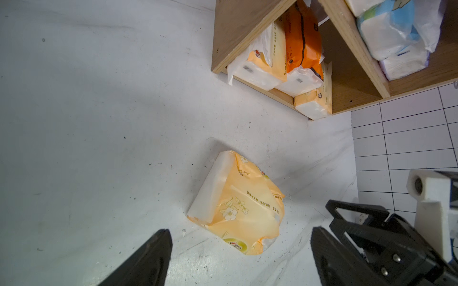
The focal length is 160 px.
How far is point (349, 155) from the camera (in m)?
0.642
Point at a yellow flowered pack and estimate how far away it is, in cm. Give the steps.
Location: (237, 206)
Endpoints: (221, 238), (262, 172)
Span in pixels = sqrt((262 - 221)**2 + (238 - 172)**2) = 78 px
True span ~ 8.9 cm
Distance from the camera = focal length * true span / span in pixels = 160 * 8.9 / 78 = 18.3 cm
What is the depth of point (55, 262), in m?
0.132
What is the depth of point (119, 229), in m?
0.160
